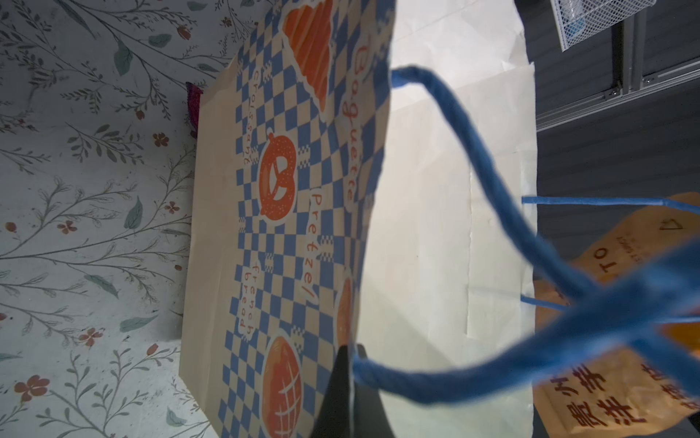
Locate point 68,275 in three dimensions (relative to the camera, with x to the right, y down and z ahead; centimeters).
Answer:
(-27.5, 5.1, 23.8)

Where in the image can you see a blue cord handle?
(489,171)

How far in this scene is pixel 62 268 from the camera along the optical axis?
0.774 feet

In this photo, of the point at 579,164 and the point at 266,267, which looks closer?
the point at 266,267

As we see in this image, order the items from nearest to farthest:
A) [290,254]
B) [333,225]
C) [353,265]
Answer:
[353,265], [333,225], [290,254]

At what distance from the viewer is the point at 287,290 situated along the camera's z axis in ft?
0.430

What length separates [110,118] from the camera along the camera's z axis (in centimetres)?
27.3

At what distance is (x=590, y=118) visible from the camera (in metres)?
0.703

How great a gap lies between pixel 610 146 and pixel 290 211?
92.2 cm

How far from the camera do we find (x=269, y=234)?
0.146 metres

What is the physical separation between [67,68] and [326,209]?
1.144ft

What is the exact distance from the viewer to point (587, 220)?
0.661m

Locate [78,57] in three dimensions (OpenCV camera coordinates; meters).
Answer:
(-0.291, -0.162, 0.262)

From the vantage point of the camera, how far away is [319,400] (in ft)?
0.355

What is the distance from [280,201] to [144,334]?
0.261 m

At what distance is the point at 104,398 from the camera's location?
24.4cm

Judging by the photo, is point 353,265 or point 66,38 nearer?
point 353,265

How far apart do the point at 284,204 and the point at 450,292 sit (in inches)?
7.60
